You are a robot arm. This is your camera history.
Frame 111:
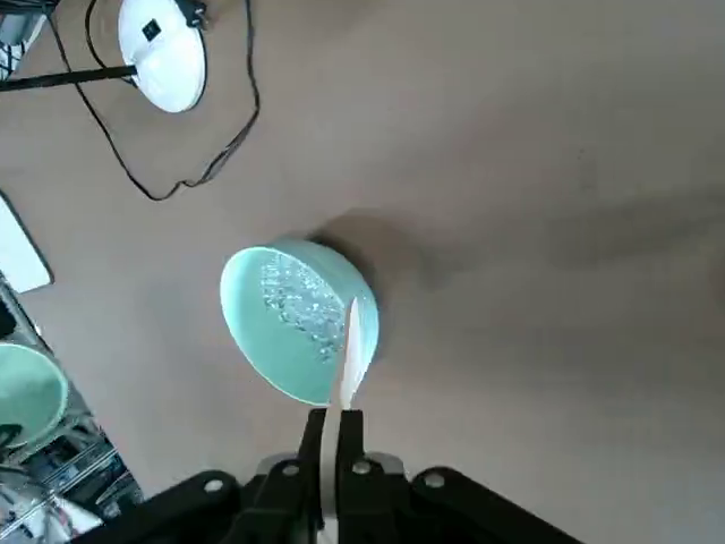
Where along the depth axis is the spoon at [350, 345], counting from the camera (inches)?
Depth: 7.5 inches.
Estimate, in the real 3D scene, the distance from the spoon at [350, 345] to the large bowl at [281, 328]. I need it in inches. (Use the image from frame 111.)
Looks like 15.2 inches.
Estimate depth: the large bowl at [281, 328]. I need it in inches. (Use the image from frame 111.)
Looks like 22.1 inches.
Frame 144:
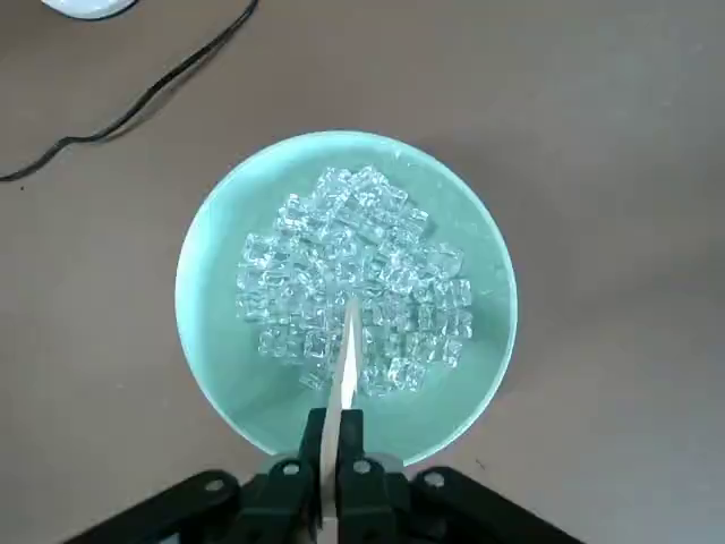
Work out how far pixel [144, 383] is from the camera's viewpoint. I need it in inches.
15.1 inches, roughly.
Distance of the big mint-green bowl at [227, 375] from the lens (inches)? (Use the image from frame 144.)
11.1 inches, roughly.
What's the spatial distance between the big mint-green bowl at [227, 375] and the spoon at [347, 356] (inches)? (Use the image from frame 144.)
Estimated: 5.6 inches.
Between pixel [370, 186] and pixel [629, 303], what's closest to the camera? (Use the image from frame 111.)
Closer: pixel [629, 303]
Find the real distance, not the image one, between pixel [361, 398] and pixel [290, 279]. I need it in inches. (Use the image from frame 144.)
Around 3.8 inches.
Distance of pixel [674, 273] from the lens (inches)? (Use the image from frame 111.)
It's roughly 13.5 inches from the lens.
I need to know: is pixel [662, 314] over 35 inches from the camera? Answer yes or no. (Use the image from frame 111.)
No.
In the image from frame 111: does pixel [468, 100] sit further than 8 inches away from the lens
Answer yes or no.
Yes.
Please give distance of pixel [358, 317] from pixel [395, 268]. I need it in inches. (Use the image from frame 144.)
It's about 3.8 inches.
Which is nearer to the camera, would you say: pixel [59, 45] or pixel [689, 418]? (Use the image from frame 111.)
Pretty sure it's pixel [689, 418].
